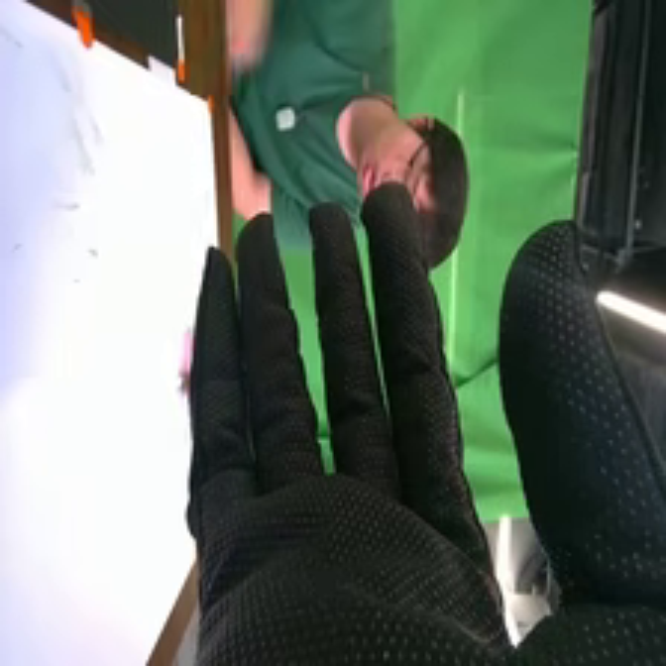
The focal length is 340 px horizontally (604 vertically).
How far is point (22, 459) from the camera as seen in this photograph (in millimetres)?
193

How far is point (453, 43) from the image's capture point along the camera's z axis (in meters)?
1.219

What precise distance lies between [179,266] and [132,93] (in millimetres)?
103

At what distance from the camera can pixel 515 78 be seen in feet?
4.018

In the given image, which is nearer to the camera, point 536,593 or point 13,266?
point 13,266

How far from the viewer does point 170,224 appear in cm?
33.6

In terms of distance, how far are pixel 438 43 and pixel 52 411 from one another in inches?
51.55

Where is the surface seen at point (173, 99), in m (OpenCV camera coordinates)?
(-0.165, -0.132, 0.339)

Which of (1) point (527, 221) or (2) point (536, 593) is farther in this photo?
(2) point (536, 593)

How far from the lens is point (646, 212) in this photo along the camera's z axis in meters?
1.989

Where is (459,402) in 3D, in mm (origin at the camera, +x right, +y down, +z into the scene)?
(510, 168, 1389)

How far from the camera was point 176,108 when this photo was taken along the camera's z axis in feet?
1.127

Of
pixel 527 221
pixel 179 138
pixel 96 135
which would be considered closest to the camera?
pixel 96 135

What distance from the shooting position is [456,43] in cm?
121.8

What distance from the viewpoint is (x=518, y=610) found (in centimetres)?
311.6

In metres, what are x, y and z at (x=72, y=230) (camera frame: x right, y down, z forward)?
(-0.177, -0.038, 0.224)

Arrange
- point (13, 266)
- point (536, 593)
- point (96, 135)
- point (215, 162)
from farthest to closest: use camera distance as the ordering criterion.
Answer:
point (536, 593) → point (215, 162) → point (96, 135) → point (13, 266)

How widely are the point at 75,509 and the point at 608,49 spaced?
3.005m

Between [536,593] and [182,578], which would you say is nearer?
[182,578]

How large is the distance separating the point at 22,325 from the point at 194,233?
0.654 feet

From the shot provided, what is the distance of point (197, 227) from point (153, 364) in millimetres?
114

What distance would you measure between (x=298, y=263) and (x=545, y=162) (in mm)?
963

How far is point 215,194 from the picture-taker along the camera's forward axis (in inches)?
16.92
